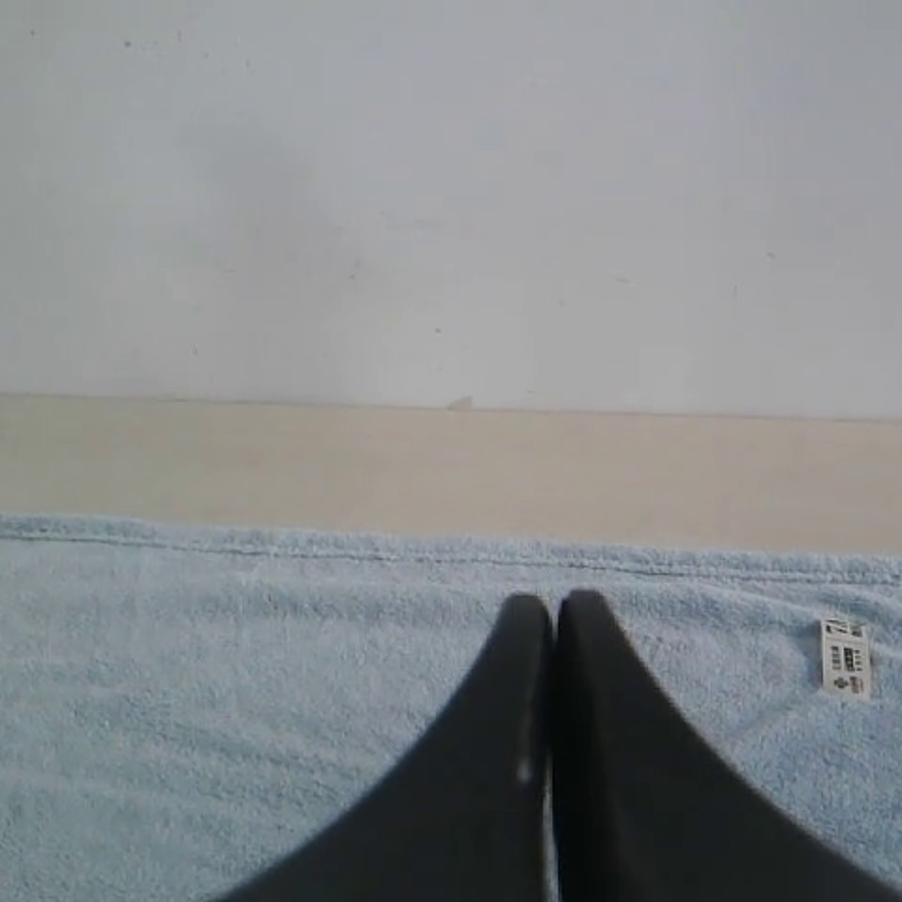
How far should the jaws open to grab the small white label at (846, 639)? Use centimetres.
2 cm

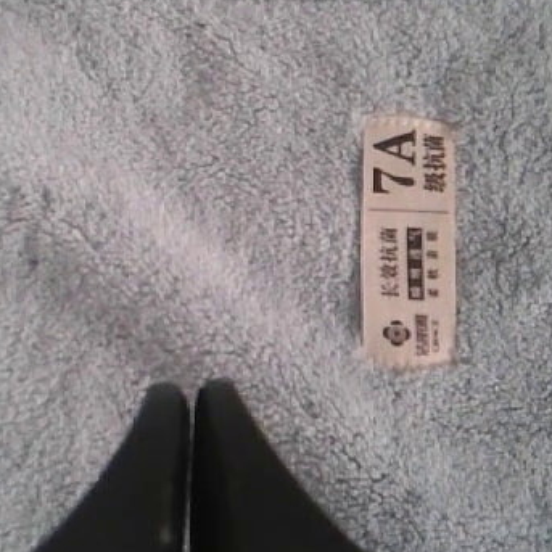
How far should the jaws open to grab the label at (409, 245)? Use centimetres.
2 cm

